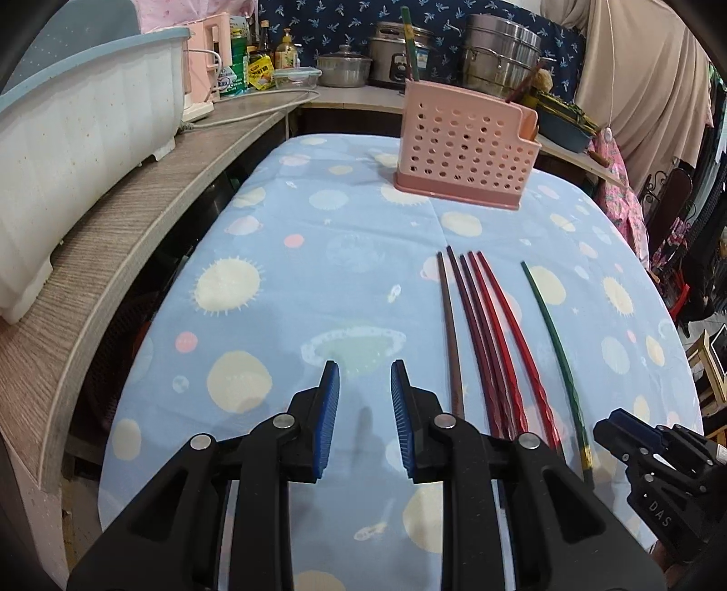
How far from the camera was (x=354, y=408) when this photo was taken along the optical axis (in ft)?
0.556

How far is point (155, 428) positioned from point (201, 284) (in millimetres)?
134

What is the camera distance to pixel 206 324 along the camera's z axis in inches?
7.80

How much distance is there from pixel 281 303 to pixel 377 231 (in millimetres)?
128

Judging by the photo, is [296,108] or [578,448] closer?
[578,448]

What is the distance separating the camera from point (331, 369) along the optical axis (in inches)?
4.56

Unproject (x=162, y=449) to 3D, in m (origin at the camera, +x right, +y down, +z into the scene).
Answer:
(-0.137, 0.105, 0.130)

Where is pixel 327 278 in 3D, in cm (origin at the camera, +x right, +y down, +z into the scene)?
(-3.2, -1.4, 23.8)

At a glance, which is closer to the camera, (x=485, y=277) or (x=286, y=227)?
(x=485, y=277)

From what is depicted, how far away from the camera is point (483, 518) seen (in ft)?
0.135

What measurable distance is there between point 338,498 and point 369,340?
0.113 metres

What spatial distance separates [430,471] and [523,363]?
17.1 cm

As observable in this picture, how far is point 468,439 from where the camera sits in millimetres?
68

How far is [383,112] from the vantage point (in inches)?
23.58

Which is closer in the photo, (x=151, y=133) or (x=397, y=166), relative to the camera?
(x=151, y=133)

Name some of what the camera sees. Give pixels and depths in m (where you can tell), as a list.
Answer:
- wooden counter (113, 254)
- pink perforated utensil holder (463, 150): 0.293 m
- single green chopstick (553, 335): 0.211 m

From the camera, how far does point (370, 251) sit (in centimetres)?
26.4

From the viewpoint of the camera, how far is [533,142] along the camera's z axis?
27.1 cm
